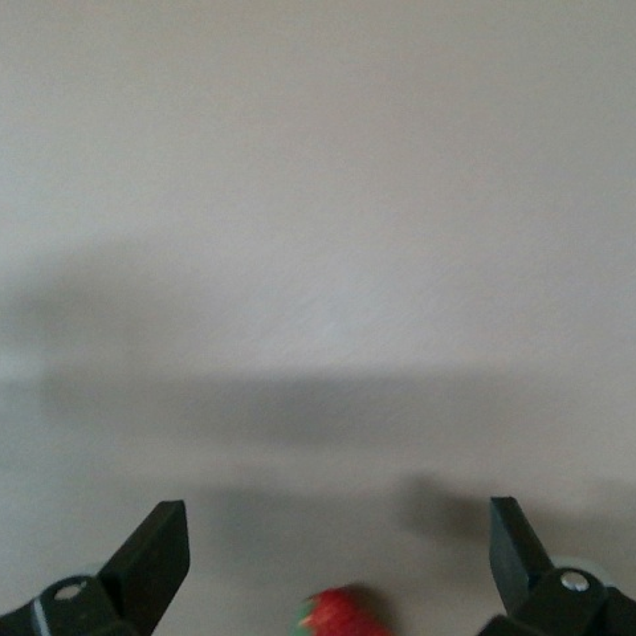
Prompt: The small red strawberry: still ahead of the fingertips after they advance 6.9 centimetres in the direction they face? Answer yes or no.
Response: no

Prompt: Give the vertical distance between the gripper's pointing direction and the small red strawberry in the hand-mounted camera view. Report lengths in cm.
Response: About 7.0 centimetres down.

Prompt: How far should you strafe to line up with the small red strawberry (cm)?
Response: It's 0.6 centimetres to the left.

